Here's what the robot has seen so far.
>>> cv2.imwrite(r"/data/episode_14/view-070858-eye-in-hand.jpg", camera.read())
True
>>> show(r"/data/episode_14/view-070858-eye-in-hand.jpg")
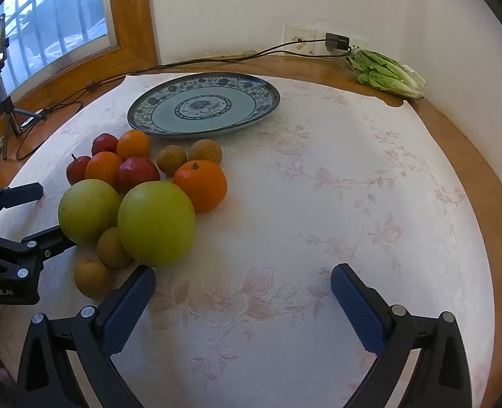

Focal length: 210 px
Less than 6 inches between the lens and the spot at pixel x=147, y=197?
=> yes
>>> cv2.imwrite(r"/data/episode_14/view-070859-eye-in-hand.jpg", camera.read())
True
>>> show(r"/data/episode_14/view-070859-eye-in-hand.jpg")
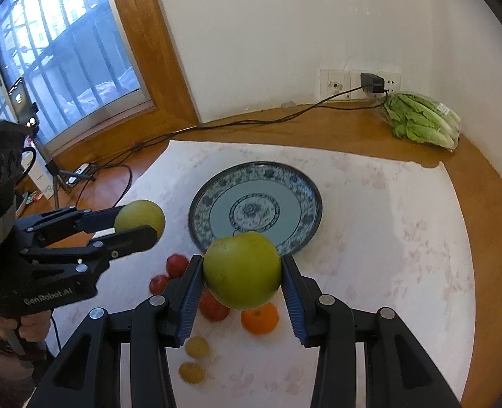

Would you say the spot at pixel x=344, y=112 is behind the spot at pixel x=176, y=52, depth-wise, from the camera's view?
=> yes
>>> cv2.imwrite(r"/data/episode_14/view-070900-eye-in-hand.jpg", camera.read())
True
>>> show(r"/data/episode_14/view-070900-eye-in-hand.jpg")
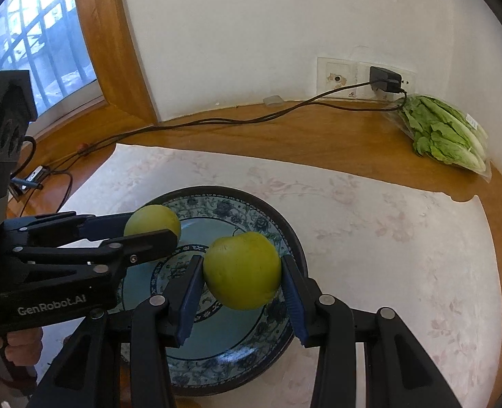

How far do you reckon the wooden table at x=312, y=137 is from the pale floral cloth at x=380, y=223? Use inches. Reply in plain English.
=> The wooden table at x=312, y=137 and the pale floral cloth at x=380, y=223 sit about 6.5 inches from each other.
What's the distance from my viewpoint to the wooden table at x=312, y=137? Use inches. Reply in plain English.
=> The image puts the wooden table at x=312, y=137 at a depth of 11.4 inches.
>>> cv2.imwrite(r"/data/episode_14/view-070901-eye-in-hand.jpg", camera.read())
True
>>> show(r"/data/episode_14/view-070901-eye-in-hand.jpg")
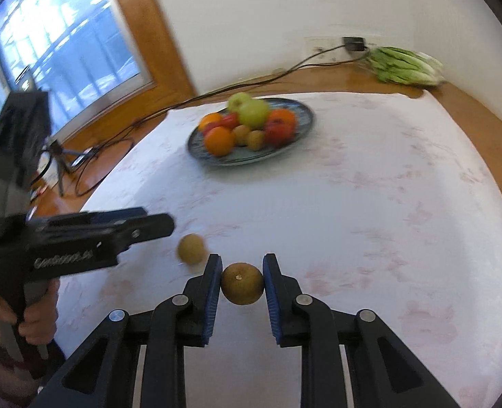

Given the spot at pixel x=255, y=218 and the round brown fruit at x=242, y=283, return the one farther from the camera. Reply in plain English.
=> Between the spot at pixel x=255, y=218 and the round brown fruit at x=242, y=283, the one lying at greater depth is the spot at pixel x=255, y=218.
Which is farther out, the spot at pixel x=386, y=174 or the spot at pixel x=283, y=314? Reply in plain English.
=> Of the spot at pixel x=386, y=174 and the spot at pixel x=283, y=314, the one sitting further away is the spot at pixel x=386, y=174.
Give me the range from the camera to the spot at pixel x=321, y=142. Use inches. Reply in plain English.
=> Looking through the camera, the spot at pixel x=321, y=142 is about 9.3 inches away.
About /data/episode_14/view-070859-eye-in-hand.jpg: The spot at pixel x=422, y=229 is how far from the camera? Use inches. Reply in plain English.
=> The spot at pixel x=422, y=229 is at a depth of 8.4 inches.
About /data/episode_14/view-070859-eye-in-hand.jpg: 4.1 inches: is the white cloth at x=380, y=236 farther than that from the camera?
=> yes
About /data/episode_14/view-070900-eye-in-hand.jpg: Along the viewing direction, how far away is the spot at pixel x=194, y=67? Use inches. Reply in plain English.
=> The distance between the lens and the spot at pixel x=194, y=67 is 12.7 inches.
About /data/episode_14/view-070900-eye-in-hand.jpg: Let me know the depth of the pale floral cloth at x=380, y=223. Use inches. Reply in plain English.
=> In camera coordinates, the pale floral cloth at x=380, y=223 has a depth of 6.9 inches.
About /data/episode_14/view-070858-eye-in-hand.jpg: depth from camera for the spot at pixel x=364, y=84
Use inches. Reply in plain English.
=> The depth of the spot at pixel x=364, y=84 is 14.2 inches.
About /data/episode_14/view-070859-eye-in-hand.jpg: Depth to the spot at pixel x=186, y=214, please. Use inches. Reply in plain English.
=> Seen from the camera, the spot at pixel x=186, y=214 lies at a depth of 12.1 inches.
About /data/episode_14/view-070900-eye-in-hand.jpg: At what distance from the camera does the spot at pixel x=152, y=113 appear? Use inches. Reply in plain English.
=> The distance from the camera to the spot at pixel x=152, y=113 is 14.4 inches.
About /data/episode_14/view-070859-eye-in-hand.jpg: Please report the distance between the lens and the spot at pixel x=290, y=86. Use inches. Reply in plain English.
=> In camera coordinates, the spot at pixel x=290, y=86 has a depth of 18.6 inches.
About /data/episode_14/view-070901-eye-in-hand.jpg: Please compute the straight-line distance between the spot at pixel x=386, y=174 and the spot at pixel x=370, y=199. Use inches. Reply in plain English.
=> Measured point to point, the spot at pixel x=386, y=174 and the spot at pixel x=370, y=199 are 1.6 inches apart.
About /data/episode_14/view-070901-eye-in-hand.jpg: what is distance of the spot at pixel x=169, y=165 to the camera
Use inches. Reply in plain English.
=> The camera depth at the spot at pixel x=169, y=165 is 11.4 inches.
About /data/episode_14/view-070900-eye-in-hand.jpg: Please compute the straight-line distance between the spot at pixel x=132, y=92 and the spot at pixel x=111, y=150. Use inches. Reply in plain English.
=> The segment joining the spot at pixel x=132, y=92 and the spot at pixel x=111, y=150 has a length of 4.8 inches.
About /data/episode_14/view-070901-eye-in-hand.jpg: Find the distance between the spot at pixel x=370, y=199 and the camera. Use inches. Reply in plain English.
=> The spot at pixel x=370, y=199 sits 6.5 inches from the camera.
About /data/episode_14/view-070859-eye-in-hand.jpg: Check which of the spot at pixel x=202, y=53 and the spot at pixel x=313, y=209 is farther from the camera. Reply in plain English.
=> Given the spot at pixel x=202, y=53 and the spot at pixel x=313, y=209, the farther one from the lens is the spot at pixel x=202, y=53.
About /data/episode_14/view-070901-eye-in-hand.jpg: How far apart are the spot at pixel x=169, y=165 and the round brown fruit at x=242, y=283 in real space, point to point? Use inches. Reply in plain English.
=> Taking depth into account, the spot at pixel x=169, y=165 and the round brown fruit at x=242, y=283 are 9.4 inches apart.
